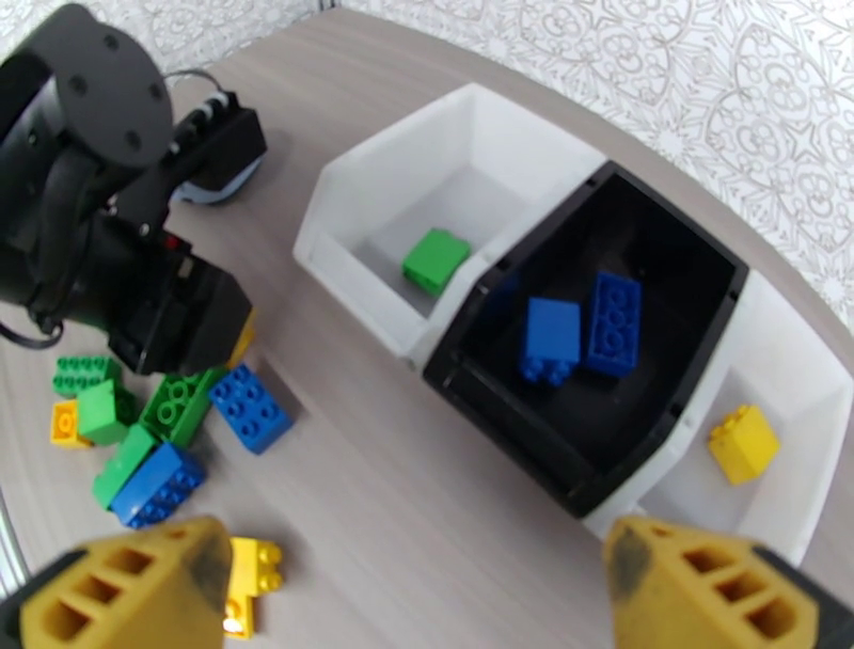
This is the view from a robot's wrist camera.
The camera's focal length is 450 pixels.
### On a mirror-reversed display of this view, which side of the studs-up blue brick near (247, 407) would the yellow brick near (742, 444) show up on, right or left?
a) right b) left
b) left

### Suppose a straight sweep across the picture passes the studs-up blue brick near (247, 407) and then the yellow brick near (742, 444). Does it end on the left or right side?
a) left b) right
b) right

